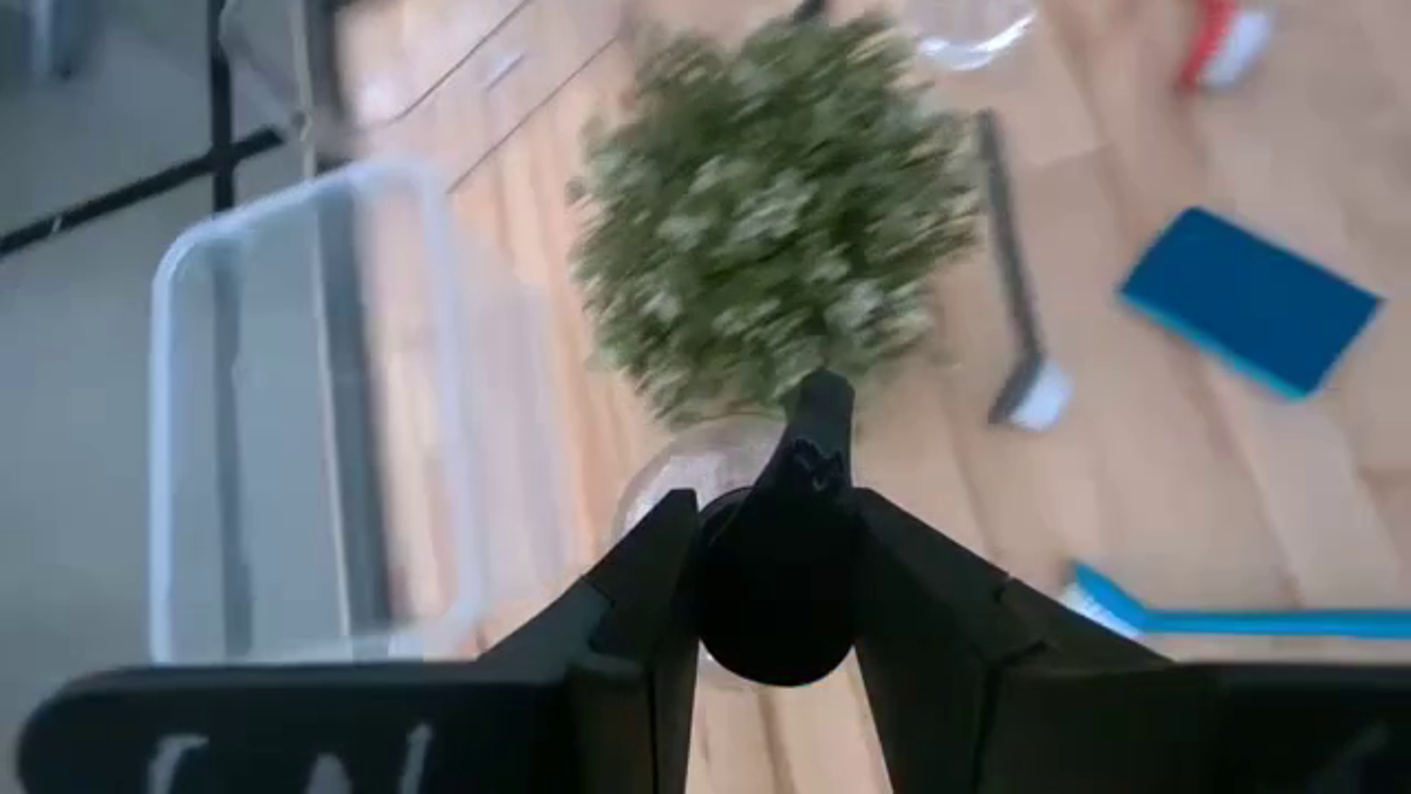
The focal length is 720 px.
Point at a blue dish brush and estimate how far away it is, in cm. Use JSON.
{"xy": [1094, 596], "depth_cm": 36.1}
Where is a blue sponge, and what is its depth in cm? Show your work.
Location: (1231, 290)
Endpoints: (1217, 353), (1276, 248)
Span in the image = sqrt((1276 - 1217)**2 + (353 - 248)**2) = 120 px
Actual span ~ 6.6 cm
Distance = focal length * actual span / span in the image = 720 * 6.6 / 120 = 39.6 cm
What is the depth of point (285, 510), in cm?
44.6
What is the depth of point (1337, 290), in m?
0.365
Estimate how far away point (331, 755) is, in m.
0.036
